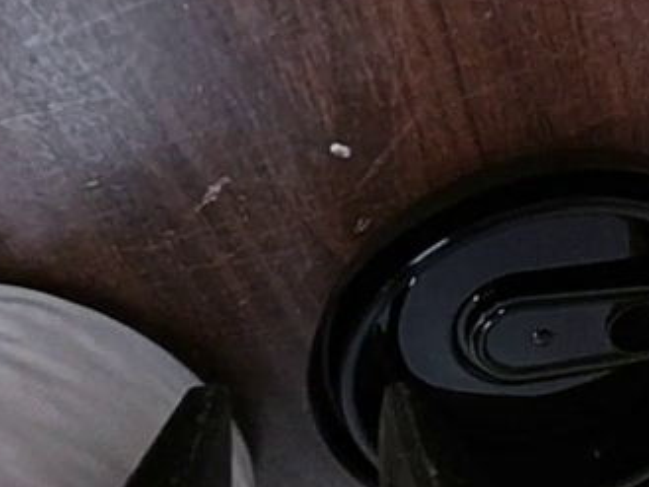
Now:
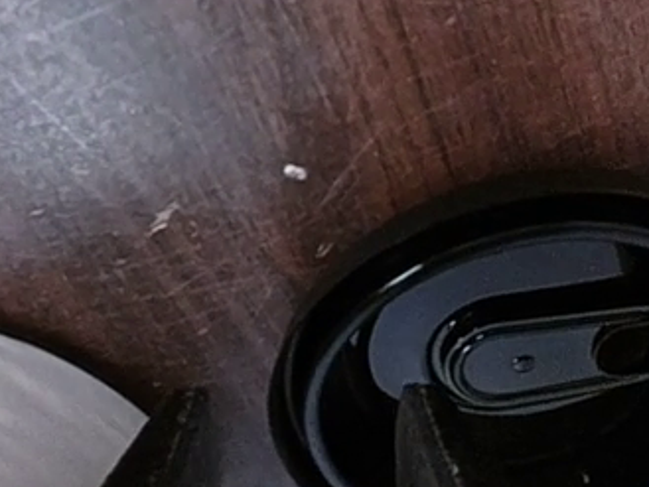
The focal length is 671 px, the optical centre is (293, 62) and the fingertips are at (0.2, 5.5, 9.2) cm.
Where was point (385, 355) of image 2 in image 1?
[414, 327]
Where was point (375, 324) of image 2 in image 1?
[406, 297]
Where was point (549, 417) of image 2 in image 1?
[564, 392]
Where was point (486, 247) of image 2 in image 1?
[508, 221]
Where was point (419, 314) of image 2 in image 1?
[446, 287]
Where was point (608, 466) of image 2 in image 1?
[617, 441]
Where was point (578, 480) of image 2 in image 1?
[590, 454]
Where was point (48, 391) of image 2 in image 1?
[108, 351]
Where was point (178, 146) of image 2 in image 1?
[232, 123]
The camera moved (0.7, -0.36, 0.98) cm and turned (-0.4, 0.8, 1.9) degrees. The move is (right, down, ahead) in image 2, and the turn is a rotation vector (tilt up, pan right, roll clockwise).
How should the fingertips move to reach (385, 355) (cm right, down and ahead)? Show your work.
Same point in image 1: (414, 327)
Lens distortion: too large to triangulate
Depth ≈ 10.9 cm
Right of the camera ≈ 1.6 cm
Down from the camera ≈ 5.1 cm
From the fingertips = (right, down, depth) - fingertips = (1.6, 5.1, 10.9) - (0.2, 5.5, 9.2) = (1.4, -0.4, 1.7) cm
Between the fingers? no
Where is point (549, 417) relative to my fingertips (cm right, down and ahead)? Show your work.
Same point in image 1: (564, 392)
Lens distortion: too large to triangulate
Depth ≈ 11.4 cm
Right of the camera ≈ 5.1 cm
Down from the camera ≈ 7.1 cm
From the fingertips = (right, down, depth) - fingertips = (5.1, 7.1, 11.4) - (0.2, 5.5, 9.2) = (4.9, 1.6, 2.2) cm
Between the fingers? no
